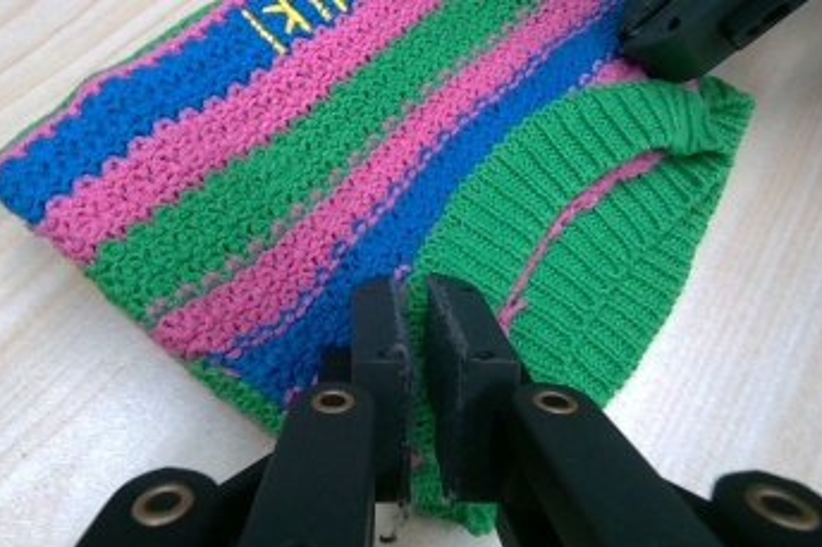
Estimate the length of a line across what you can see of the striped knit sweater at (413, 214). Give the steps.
Physical size ≈ 14.8 cm
Edge pixels: (20, 214), (708, 214)
Apparent size = 708 − 20 = 688 px
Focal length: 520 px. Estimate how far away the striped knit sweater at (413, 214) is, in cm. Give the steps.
Depth = focal length × physical size / apparent size = 520 × 14.8 / 688 = 11.2 cm
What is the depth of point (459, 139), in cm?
11.3
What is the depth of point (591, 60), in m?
0.13
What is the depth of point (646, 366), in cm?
11.7
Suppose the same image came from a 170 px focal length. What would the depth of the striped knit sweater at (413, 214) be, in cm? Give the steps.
Depth = focal length × physical size / apparent size = 170 × 14.8 / 688 = 3.7 cm
